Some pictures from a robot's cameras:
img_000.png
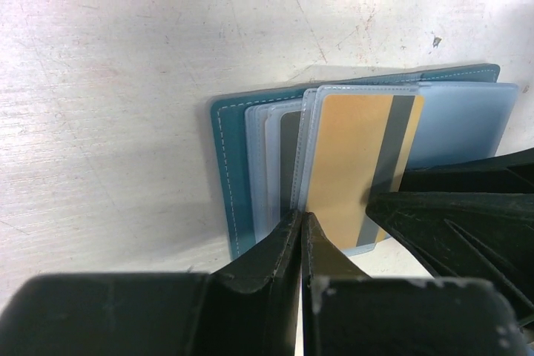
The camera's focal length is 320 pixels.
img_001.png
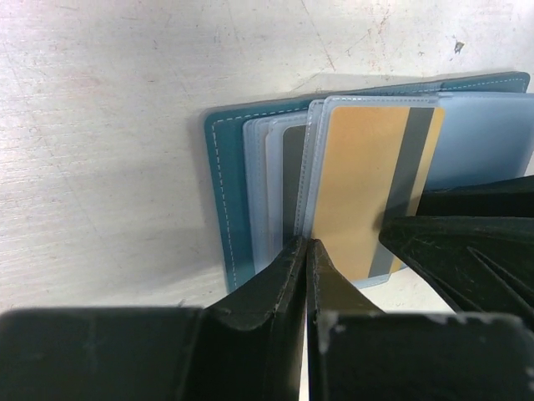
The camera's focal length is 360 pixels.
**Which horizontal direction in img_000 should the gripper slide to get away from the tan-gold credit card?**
left

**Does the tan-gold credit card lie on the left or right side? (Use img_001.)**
right

